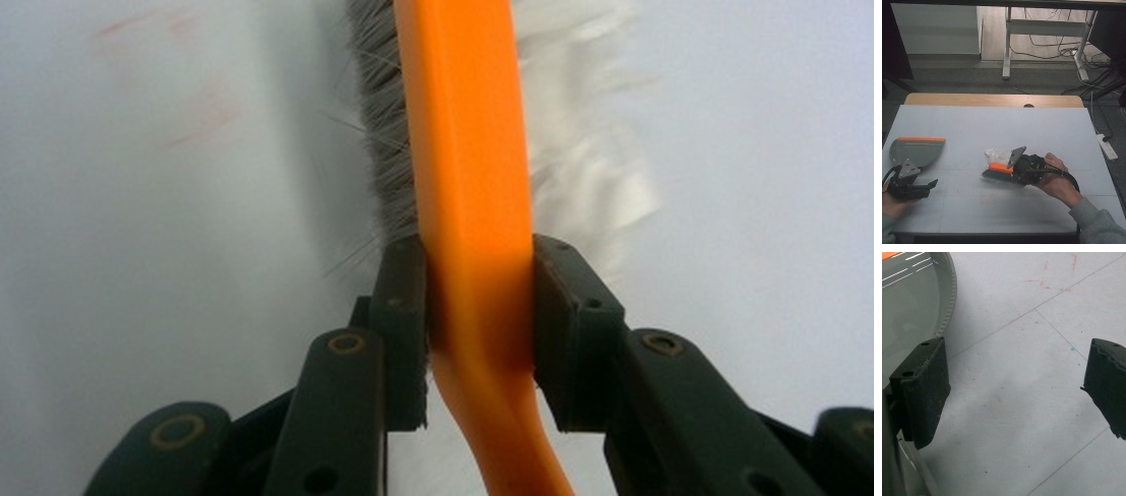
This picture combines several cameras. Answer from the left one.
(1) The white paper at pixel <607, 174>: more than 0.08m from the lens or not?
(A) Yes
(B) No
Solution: A
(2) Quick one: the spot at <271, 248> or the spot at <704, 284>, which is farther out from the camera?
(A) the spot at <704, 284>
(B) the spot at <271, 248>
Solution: A
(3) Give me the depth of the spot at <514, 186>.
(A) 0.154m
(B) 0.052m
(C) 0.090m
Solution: C
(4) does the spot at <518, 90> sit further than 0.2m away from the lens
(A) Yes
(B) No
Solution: B
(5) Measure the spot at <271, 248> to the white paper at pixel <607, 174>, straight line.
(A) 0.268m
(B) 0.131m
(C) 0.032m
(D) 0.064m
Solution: B
